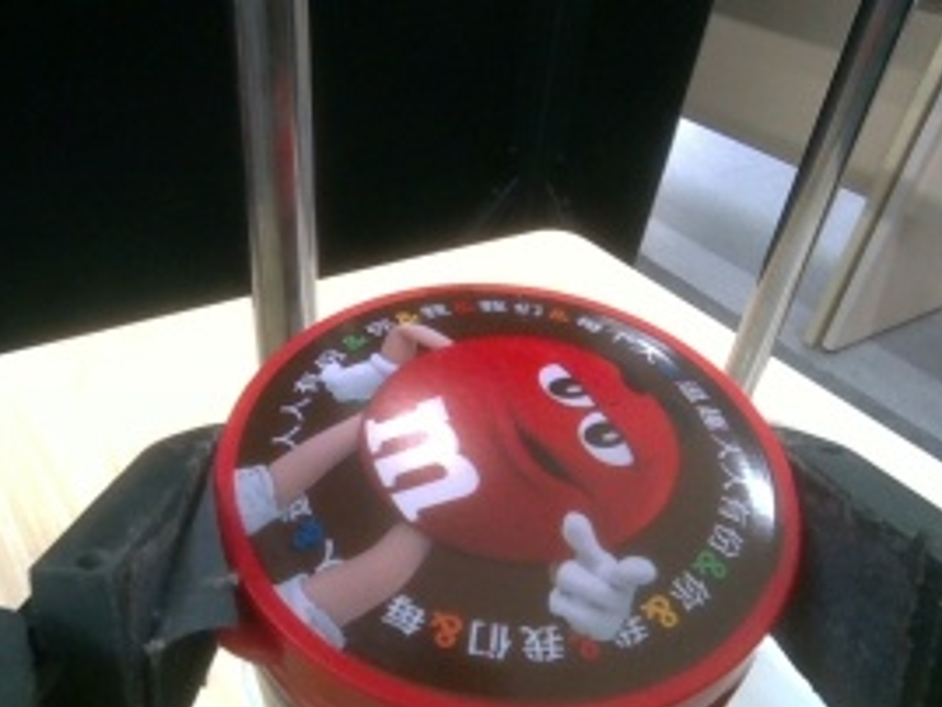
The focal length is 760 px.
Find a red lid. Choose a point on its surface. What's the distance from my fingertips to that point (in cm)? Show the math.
Where the fingertips would meet: at (479, 464), depth ≈ 11.2 cm
Red lid: at (502, 474), depth ≈ 8.0 cm
Ahead = object depth - fingertip depth = 8.0 - 11.2 = -3.2 cm
Right of the fingertips ≈ 0.0 cm
Down from the fingertips ≈ -0.1 cm
Total distance = sqrt(ahead^2 + right^2 + down^2) = sqrt((-3.2)^2 + 0.0^2 + (-0.1)^2) = 3.2 cm
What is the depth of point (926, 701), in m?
0.069
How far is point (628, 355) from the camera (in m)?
0.093
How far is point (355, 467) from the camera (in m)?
0.080
